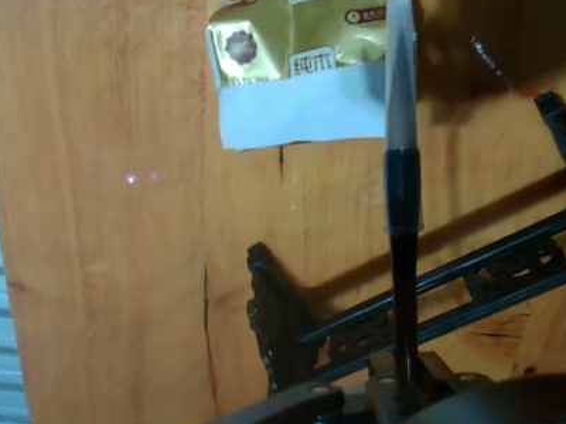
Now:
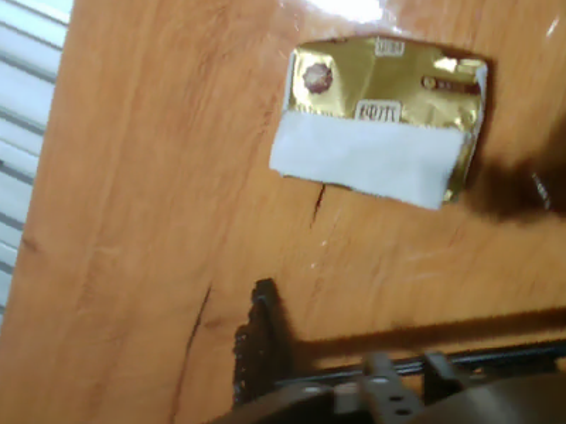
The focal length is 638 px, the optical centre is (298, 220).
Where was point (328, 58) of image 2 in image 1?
[245, 23]
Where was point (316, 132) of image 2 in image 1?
[257, 100]
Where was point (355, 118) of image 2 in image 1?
[292, 75]
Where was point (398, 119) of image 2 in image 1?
[334, 64]
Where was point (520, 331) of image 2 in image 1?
[508, 214]
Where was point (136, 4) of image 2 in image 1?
[28, 22]
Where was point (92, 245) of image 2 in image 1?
[78, 267]
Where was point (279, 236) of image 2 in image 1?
[254, 202]
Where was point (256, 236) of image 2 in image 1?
[233, 208]
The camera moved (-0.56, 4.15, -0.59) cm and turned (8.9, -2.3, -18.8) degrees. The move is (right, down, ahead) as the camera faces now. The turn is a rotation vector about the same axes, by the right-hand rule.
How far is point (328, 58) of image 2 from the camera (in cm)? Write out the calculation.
Match in image 1: (245, 23)
Lens distortion: small
With the camera's turn undone = (245, 23) rotated by (-8.9, 2.3, 18.8) degrees = (320, 124)
Parallax in y = 124 - 58 = 66 px
Pixels from centre = 124 - 220 = -96 px
Depth = (focal length * move down - pixels from centre * move ahead) / parallax = (638 * 4.15 - (-96) * (-0.59)) / 66 = (2647.7 - 56.64) / 66 = 2591.06 / 66 = 39.3 cm
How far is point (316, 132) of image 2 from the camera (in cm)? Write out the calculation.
Match in image 1: (257, 100)
Lens distortion: small
With the camera's turn undone = (257, 100) rotated by (-8.9, 2.3, 18.8) degrees = (307, 196)
Parallax in y = 196 - 132 = 64 px
Pixels from centre = 196 - 220 = -24 px
Depth = (focal length * move down - pixels from centre * move ahead) / parallax = (638 * 4.15 - (-24) * (-0.59)) / 64 = (2647.7 - 14.16) / 64 = 2633.54 / 64 = 41.1 cm
